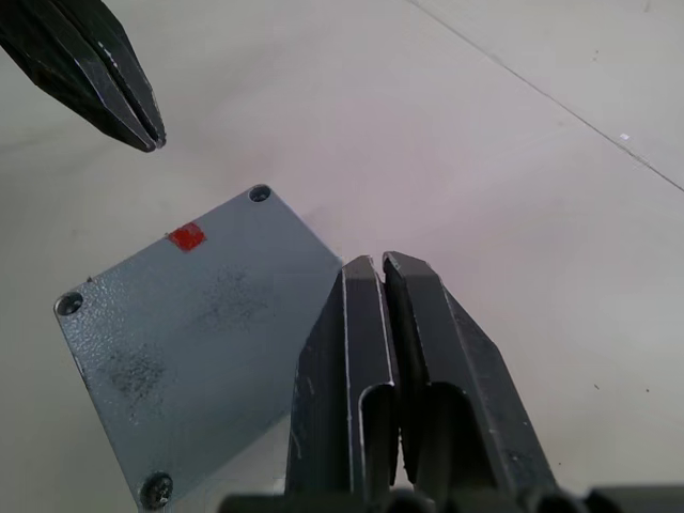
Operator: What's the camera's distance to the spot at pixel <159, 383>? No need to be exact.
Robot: 0.11 m
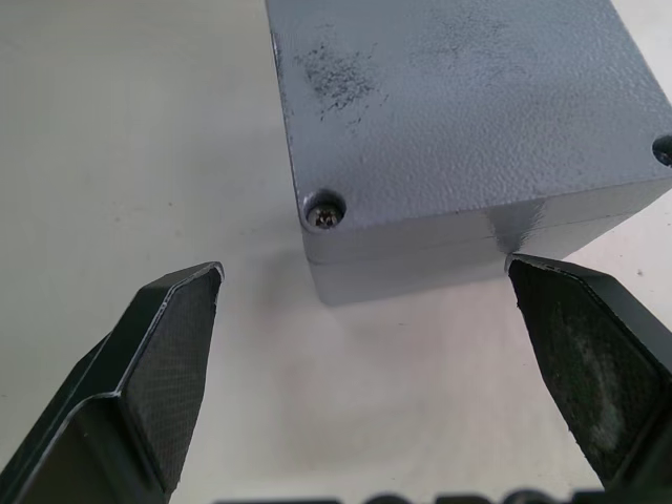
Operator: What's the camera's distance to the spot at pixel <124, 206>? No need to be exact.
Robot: 0.15 m
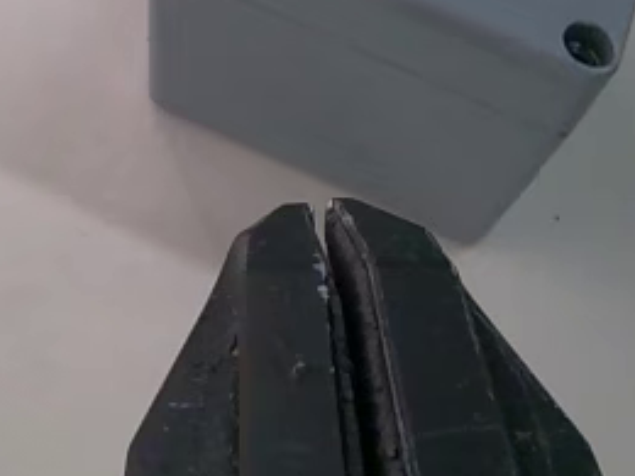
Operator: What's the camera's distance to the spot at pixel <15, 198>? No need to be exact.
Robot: 0.15 m
